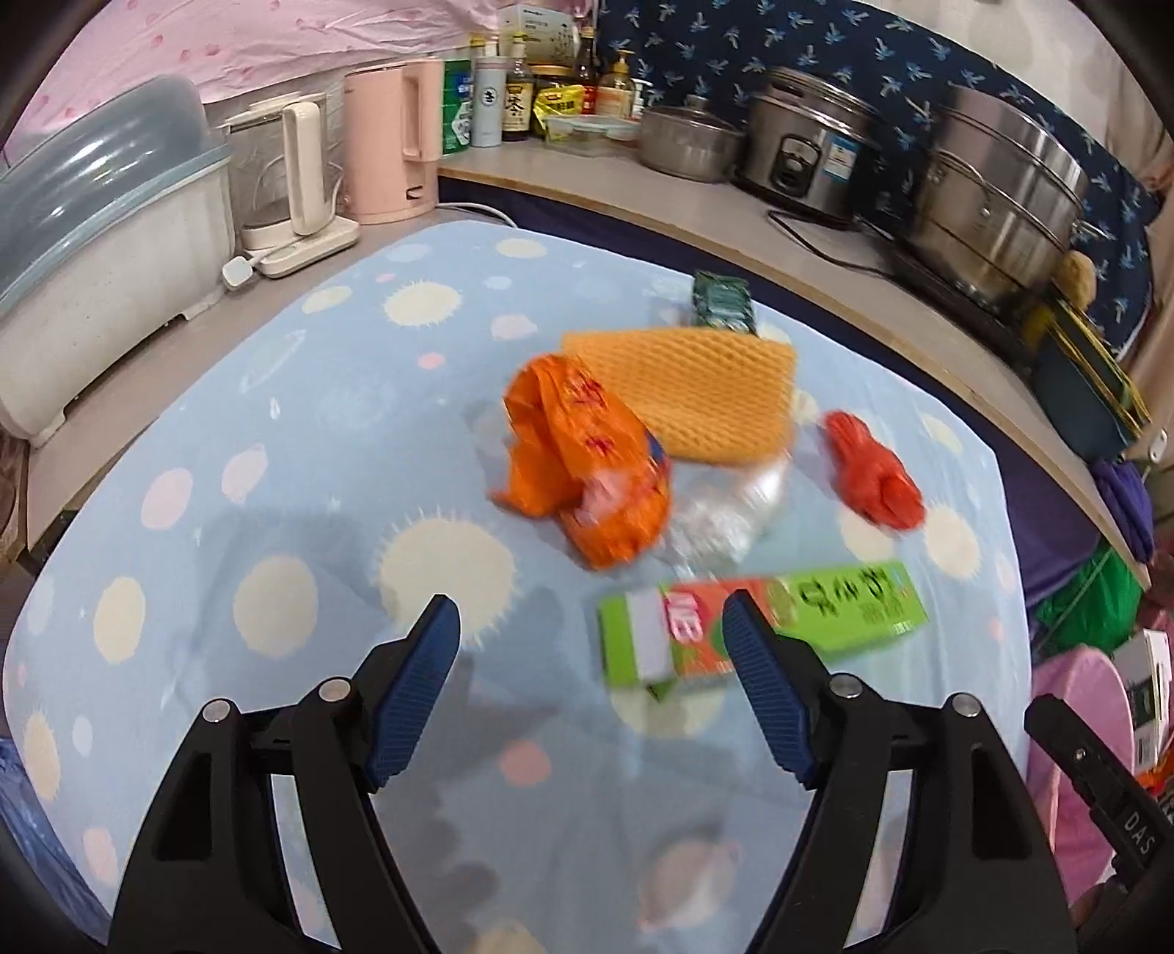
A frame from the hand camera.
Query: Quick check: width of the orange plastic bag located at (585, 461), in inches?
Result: 2.5 inches.
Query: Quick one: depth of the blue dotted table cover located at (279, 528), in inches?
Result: 7.5 inches.
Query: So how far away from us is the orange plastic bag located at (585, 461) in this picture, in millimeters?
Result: 179 millimeters.
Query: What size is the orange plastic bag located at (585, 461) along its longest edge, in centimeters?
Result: 9.3 centimeters.
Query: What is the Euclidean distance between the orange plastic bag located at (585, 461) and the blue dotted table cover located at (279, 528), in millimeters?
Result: 160 millimeters.
